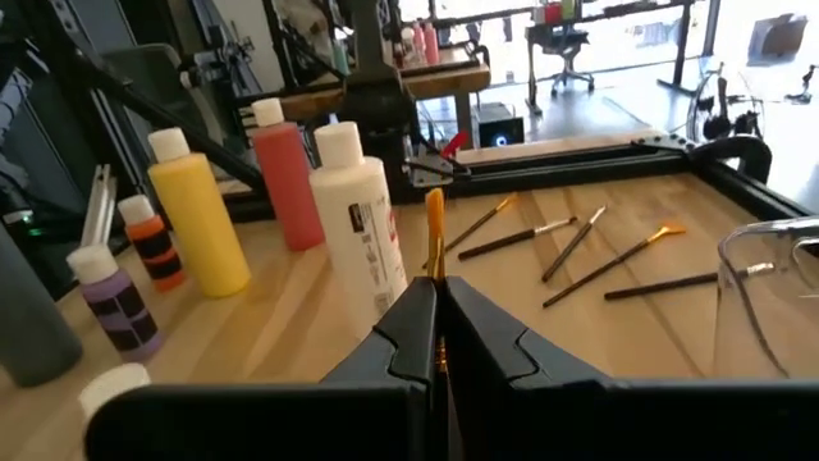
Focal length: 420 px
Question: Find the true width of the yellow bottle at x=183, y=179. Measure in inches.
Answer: approximately 1.9 inches

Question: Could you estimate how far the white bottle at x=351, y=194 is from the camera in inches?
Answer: approximately 10.1 inches

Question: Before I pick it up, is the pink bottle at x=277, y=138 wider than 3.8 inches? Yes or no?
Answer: no

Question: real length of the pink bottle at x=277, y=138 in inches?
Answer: approximately 6.4 inches

